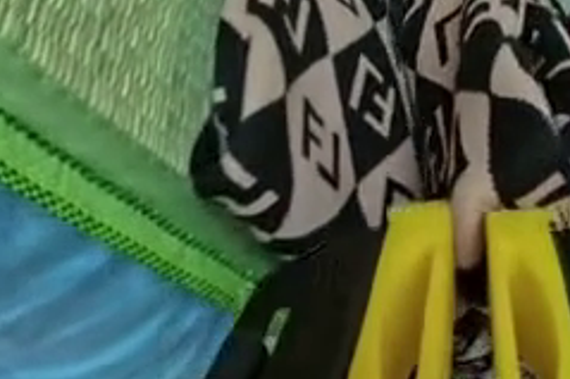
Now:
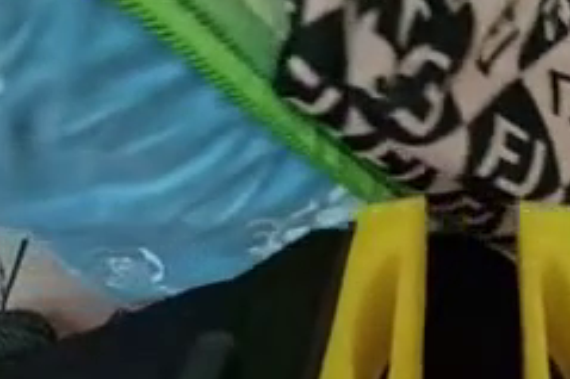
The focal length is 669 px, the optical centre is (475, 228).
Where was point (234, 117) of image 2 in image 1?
[167, 292]
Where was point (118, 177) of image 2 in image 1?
[43, 362]
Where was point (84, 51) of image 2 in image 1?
out of view
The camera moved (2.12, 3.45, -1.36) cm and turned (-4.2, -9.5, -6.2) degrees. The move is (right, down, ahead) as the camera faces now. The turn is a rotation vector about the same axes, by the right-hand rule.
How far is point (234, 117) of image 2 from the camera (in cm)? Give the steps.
Match in image 1: (167, 292)
Lens distortion: too large to triangulate
Estimated depth ≈ 21.8 cm
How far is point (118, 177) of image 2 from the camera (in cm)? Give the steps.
Match in image 1: (43, 362)
Lens distortion: too large to triangulate
Estimated depth ≈ 22.8 cm
